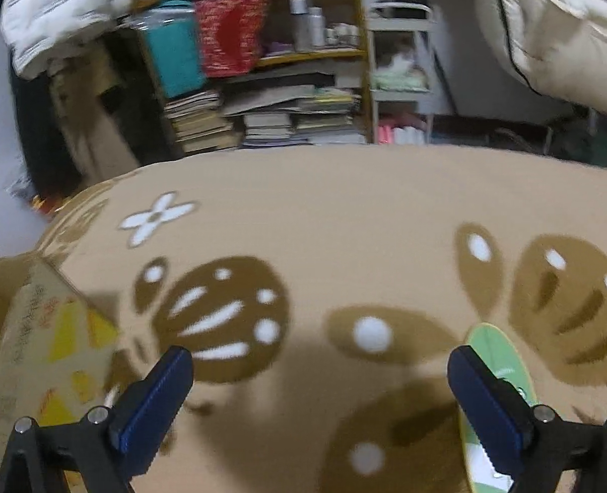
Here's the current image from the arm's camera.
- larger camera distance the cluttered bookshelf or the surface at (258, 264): The cluttered bookshelf.
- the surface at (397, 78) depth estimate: 0.837 m.
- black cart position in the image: Not in the image.
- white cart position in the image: (400, 67)
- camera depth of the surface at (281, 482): 0.150 m.
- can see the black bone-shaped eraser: No.
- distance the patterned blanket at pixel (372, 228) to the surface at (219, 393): 0.190 m.
